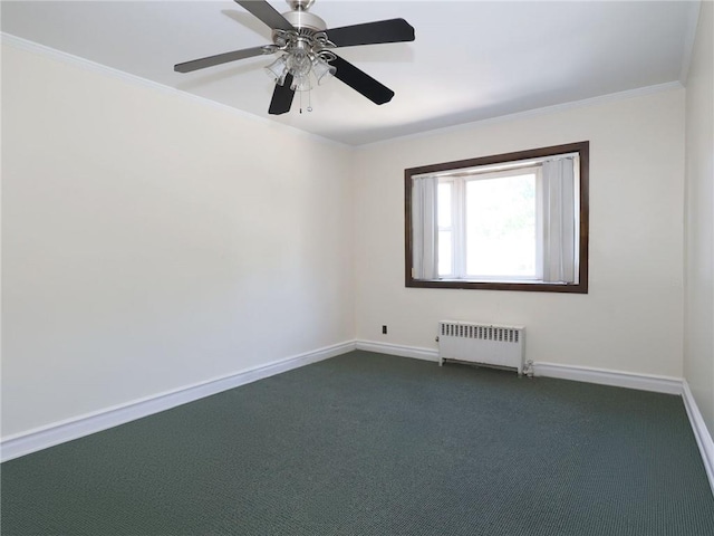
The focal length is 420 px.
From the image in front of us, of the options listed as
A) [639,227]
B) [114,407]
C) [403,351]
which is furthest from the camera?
[403,351]

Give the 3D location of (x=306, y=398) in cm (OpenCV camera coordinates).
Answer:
(-42, 108, 351)

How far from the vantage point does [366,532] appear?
1.79 meters

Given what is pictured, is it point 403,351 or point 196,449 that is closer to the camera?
point 196,449

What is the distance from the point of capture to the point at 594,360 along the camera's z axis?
3807mm

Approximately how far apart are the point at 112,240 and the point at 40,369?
939 millimetres

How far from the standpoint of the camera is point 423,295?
4809 mm

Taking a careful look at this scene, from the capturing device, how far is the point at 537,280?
428 centimetres

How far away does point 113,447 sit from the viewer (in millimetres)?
2637

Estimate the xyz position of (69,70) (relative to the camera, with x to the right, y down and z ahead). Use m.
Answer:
(-1.91, -1.31, 2.80)

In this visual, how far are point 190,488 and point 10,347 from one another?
1456mm

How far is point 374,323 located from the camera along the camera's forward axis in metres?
5.19

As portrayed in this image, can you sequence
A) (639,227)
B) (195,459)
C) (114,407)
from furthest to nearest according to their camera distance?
(639,227) → (114,407) → (195,459)

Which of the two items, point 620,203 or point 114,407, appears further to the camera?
point 620,203

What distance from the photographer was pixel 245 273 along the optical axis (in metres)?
3.97

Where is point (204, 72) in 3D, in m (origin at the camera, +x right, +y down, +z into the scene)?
(-1.11, -1.43, 3.07)

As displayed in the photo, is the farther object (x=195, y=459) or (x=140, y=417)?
(x=140, y=417)

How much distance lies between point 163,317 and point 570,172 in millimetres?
3746

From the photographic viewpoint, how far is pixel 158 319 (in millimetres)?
3291

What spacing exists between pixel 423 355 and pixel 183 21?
150 inches

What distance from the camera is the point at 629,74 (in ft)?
10.6

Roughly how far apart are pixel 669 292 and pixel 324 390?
300 centimetres

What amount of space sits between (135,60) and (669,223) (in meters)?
4.25
